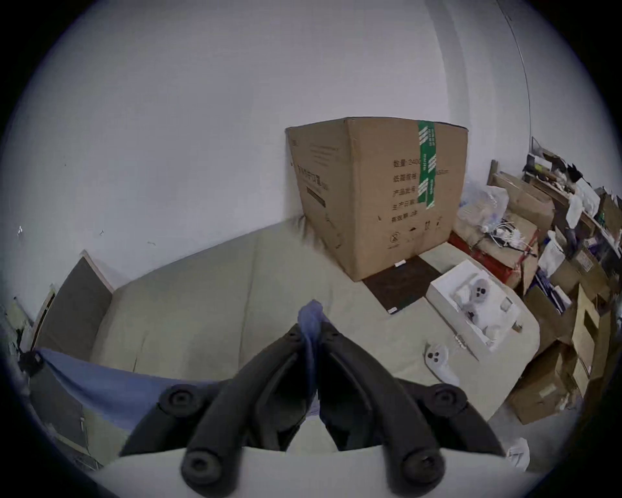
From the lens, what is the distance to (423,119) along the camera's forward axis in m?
0.962

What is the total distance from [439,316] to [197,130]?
1.200m

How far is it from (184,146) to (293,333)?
0.970 meters

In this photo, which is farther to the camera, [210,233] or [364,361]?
[210,233]

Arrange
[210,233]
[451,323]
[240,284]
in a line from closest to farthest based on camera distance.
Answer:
[451,323], [240,284], [210,233]

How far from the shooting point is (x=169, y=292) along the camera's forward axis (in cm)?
69.4

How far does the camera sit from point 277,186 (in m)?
0.944

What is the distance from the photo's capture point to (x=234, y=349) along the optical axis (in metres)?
0.460

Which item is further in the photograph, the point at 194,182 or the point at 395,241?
the point at 194,182

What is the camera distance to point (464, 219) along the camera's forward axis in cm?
68.4

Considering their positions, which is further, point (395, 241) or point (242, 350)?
point (395, 241)

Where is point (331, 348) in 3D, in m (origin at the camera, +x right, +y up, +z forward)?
(0.010, -0.048, 0.080)

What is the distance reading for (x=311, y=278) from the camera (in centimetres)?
65.6

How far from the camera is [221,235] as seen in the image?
0.967m

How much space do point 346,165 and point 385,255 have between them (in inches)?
12.98

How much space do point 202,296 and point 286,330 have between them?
403mm

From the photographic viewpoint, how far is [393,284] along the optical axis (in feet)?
1.866

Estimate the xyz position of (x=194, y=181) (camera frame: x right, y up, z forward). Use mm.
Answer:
(-580, 340, 762)

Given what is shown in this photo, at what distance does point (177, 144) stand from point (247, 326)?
0.866 meters

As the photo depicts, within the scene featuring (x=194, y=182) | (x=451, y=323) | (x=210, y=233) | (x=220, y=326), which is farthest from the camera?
(x=210, y=233)

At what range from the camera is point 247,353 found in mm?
448

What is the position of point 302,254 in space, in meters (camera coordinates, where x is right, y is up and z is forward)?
(-0.038, -0.020, 0.777)

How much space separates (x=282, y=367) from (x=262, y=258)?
75.5 centimetres
